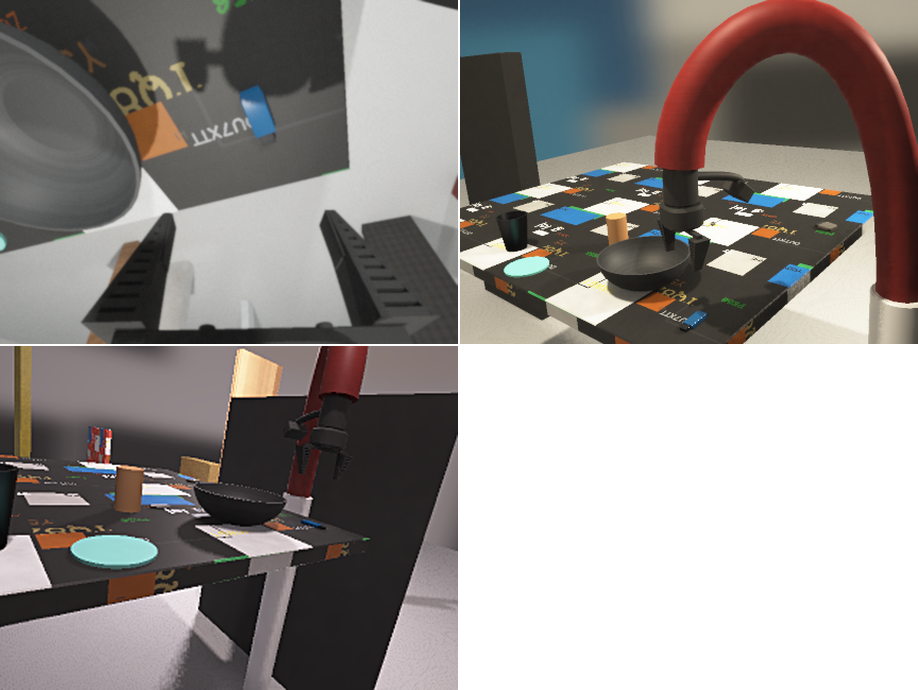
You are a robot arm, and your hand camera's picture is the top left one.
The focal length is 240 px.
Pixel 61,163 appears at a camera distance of 9.0in.
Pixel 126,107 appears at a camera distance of 7.7in.
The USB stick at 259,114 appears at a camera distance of 7.5in.
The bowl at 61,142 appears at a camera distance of 8.5in.
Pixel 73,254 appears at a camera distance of 71.7in.
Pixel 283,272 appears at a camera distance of 78.1in.
